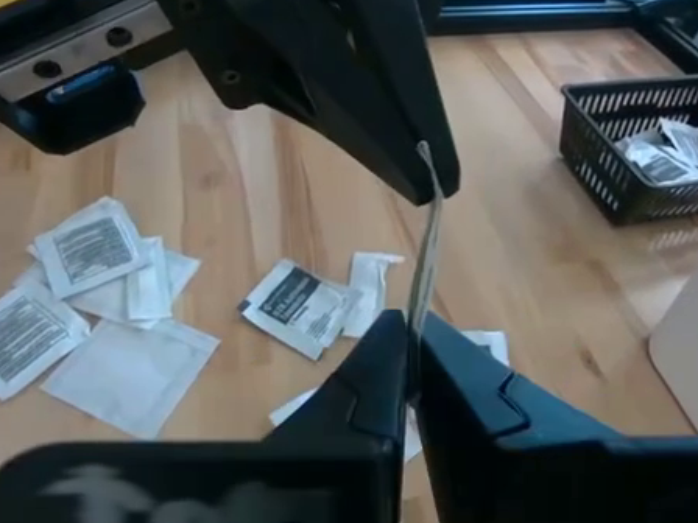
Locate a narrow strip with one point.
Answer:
[426,254]

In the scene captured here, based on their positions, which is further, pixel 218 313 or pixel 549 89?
pixel 549 89

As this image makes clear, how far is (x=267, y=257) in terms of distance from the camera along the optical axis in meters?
0.314

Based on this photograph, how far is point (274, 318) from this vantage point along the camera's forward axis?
28.5cm

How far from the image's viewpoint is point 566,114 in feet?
1.194

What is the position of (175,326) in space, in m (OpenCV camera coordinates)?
(-0.094, 0.035, 0.280)

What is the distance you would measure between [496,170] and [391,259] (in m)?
0.126

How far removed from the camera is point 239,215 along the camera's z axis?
1.101 feet

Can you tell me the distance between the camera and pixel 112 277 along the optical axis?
11.59 inches

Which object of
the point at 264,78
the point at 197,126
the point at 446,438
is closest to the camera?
the point at 446,438

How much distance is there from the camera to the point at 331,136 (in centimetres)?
12.1

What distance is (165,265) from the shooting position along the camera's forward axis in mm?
304

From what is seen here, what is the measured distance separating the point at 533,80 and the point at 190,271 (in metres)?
0.359

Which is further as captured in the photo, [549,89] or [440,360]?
[549,89]

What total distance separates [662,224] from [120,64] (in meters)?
0.355

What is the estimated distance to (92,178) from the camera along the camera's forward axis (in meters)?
0.349

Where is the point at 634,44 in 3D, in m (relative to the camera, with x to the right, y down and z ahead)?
(0.308, -0.234, 0.525)

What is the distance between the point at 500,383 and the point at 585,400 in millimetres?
226
